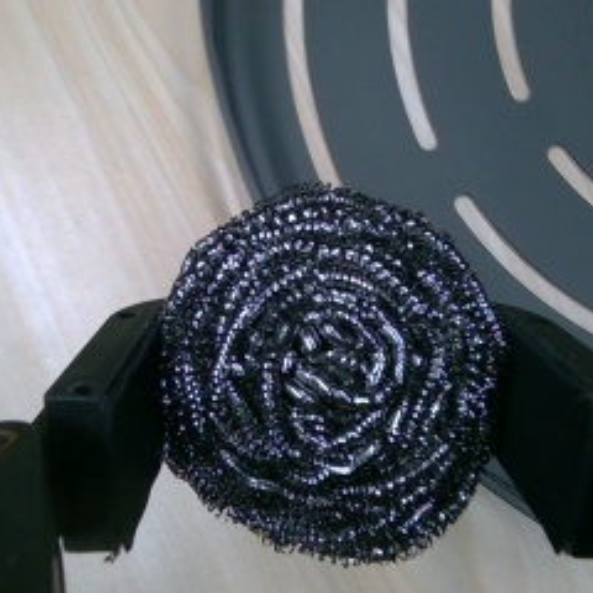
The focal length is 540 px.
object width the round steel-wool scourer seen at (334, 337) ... 5 cm
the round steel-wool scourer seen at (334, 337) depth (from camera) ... 8 cm
